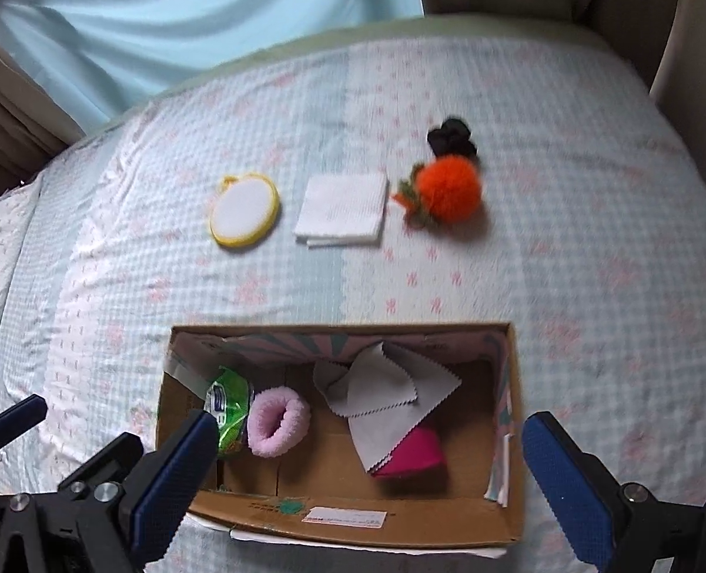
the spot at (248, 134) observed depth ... 55 cm
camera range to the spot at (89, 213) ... 62 cm
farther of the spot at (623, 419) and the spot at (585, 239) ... the spot at (585, 239)
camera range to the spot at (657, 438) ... 24 cm
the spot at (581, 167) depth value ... 38 cm
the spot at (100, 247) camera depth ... 55 cm
